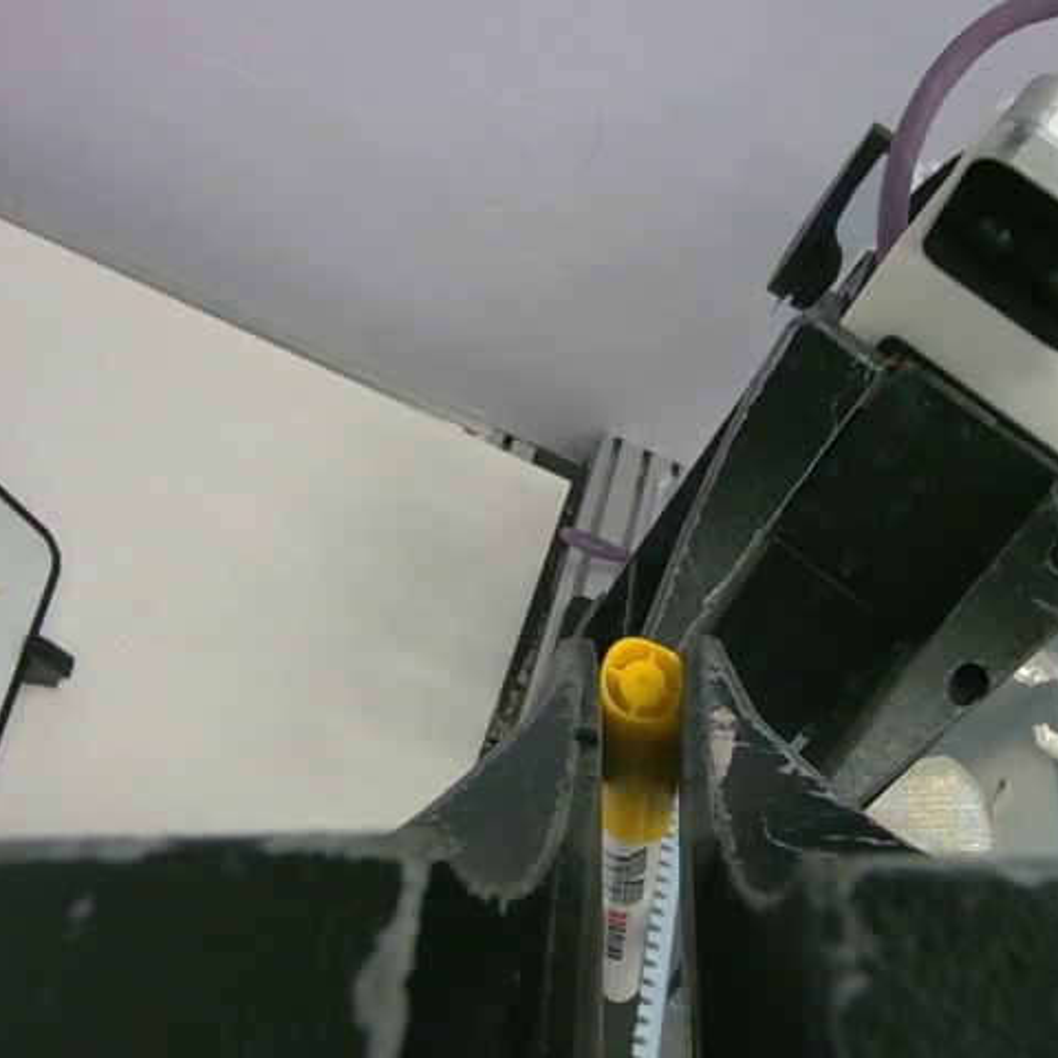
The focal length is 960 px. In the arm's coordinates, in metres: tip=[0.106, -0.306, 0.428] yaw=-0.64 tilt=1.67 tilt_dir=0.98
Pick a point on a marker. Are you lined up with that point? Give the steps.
Marker: at (640, 673)
Where the gripper would land if lowered vertically: below the image
Error right in the image ≈ -0.009 m
Error up in the image ≈ -0.021 m (measured in the arm's xy plane; from this camera angle, the point appears above the landing spot)
Image right, in the arm's axes = (cos(yaw), sin(yaw)) = (cos(-0.64), sin(-0.64)) = (0.802, -0.597)
Image up, in the arm's axes = (-sin(yaw), cos(yaw)) = (0.597, 0.802)
Move = error right × image right + error up × image up = -0.009 × (0.802, -0.597) + (-0.021) × (0.597, 0.802) = (-0.020, -0.011) m
New position = tip + move = (0.106, -0.306) + (-0.020, -0.011) = (0.086, -0.317) m
Distance to move = √((-0.020)² + (-0.011)²) = 0.023 m
Lined up (within 0.02 m)? 0.023 ≥ 0.02, so no
